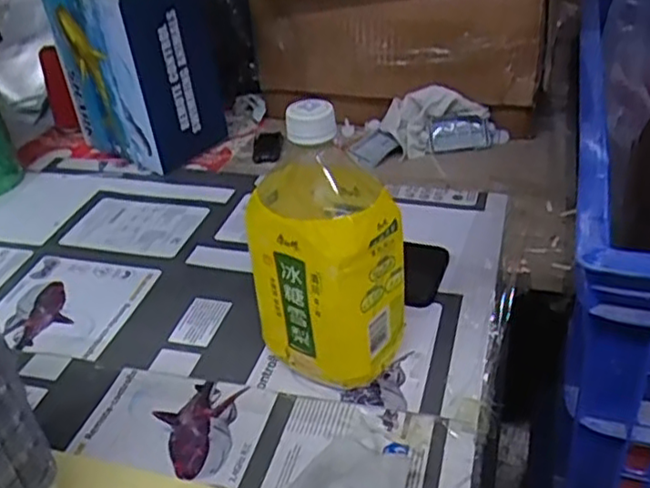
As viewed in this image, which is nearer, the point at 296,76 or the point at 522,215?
the point at 522,215

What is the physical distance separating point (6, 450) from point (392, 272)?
255 millimetres

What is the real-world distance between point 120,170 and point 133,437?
416 mm

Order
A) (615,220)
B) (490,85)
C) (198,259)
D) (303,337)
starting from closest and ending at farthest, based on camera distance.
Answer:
1. (303,337)
2. (198,259)
3. (490,85)
4. (615,220)

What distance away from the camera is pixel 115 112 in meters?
0.785

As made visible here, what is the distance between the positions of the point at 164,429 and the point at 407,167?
423 millimetres

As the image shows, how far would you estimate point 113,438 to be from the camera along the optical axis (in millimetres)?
477

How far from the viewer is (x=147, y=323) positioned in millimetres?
580

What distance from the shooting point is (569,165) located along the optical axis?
2.379 feet

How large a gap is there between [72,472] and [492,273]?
369mm

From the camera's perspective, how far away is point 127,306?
23.47 inches

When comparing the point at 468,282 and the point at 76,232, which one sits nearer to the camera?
the point at 468,282

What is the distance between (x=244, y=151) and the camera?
82.2cm

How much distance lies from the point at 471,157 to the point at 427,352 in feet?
1.021

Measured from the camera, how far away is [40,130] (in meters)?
0.948

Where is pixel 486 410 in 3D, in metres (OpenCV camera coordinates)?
(0.112, 0.115, 0.473)

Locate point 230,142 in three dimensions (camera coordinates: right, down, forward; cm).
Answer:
(-11.9, -12.9, 86.4)

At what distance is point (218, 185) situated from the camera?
0.768m

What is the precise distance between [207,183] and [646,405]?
497mm

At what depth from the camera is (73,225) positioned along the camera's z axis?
2.328ft

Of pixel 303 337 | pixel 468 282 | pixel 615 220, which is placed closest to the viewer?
pixel 303 337

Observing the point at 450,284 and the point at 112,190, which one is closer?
the point at 450,284

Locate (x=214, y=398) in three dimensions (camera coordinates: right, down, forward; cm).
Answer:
(-8.2, 11.4, 50.4)
